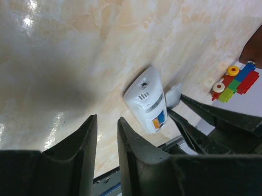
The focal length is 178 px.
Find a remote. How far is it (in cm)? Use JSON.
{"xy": [146, 100], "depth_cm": 18.4}
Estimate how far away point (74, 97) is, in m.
0.132
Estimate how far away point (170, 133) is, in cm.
46.7
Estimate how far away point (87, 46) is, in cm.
11.3
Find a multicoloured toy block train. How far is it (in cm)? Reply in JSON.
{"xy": [234, 81], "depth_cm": 48.7}
